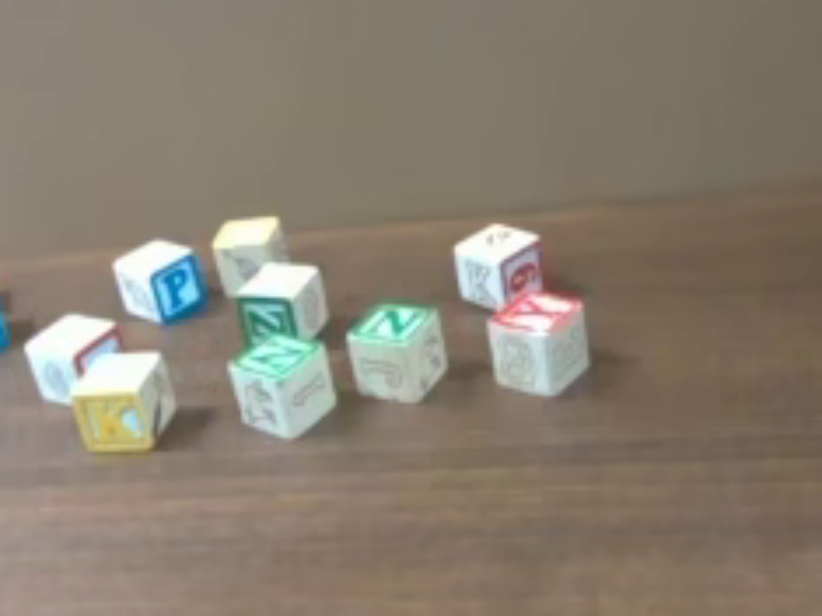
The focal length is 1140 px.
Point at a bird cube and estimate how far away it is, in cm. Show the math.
Location: (536, 330)
Edges: (538, 295), (538, 393)
Span in the image = 393 - 295 = 98 px
True span ≈ 4.0 cm
Depth = focal length * true span / span in the image = 1140 * 4.0 / 98 = 46.5 cm
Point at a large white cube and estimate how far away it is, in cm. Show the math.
Location: (281, 376)
Edges: (236, 386), (334, 386)
Span in the image = 334 - 236 = 98 px
True span ≈ 4.0 cm
Depth = focal length * true span / span in the image = 1140 * 4.0 / 98 = 46.5 cm
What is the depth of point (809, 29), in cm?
58.8
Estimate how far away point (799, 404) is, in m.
0.437
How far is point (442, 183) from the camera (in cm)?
64.4
